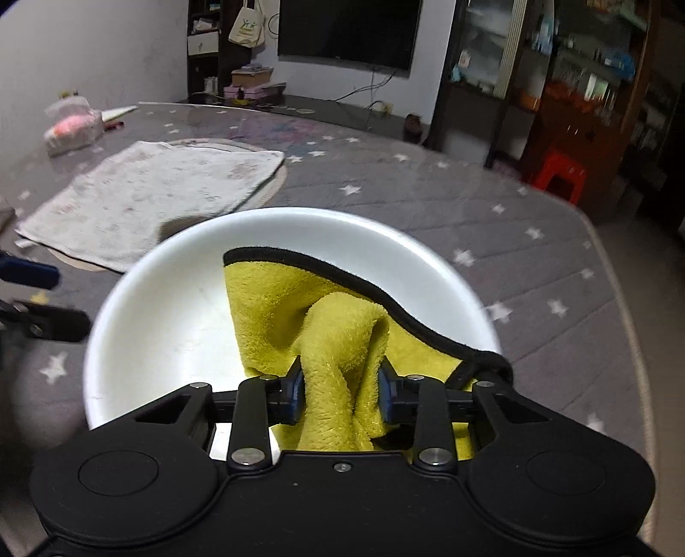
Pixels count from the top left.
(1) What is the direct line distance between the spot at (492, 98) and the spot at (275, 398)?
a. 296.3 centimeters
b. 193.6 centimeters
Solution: b
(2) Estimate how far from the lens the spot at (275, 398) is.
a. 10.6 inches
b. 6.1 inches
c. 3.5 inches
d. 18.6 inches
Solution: c
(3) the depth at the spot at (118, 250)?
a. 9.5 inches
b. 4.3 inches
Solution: a
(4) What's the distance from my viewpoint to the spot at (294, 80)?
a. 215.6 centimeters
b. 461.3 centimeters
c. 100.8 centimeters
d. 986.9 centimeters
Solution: a
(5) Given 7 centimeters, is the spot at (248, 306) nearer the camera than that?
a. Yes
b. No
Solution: b
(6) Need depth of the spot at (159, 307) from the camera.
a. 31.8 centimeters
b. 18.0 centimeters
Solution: b
